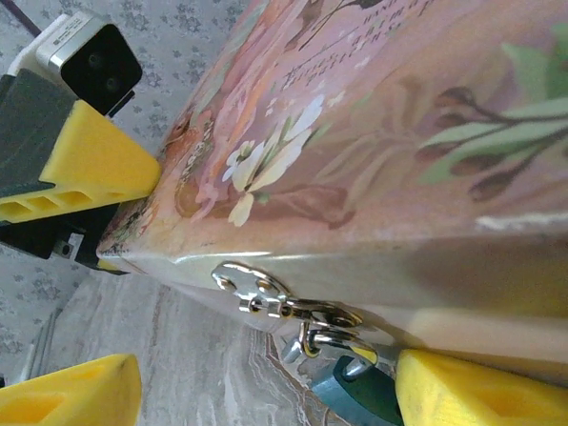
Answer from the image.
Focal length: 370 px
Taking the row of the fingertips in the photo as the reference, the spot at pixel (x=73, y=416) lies below it.
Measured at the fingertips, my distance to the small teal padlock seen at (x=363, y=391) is 1.2 inches.
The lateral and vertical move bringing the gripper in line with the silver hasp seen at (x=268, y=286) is 0.0 inches left and 1.2 inches up.
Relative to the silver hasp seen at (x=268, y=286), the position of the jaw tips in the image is lower.
